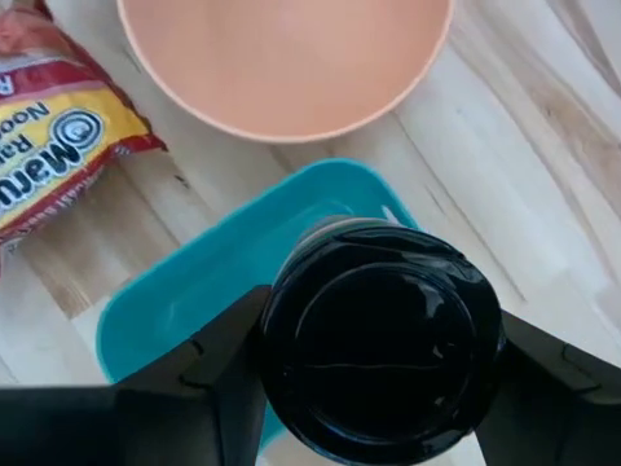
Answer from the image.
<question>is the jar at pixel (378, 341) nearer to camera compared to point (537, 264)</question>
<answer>yes</answer>
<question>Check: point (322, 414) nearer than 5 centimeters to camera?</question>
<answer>no</answer>
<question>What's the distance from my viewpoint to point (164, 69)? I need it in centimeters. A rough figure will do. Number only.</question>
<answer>19</answer>
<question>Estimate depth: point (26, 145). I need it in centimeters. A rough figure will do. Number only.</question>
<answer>20</answer>
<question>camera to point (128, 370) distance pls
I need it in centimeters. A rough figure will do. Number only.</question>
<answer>20</answer>
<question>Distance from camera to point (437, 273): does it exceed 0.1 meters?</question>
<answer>no</answer>
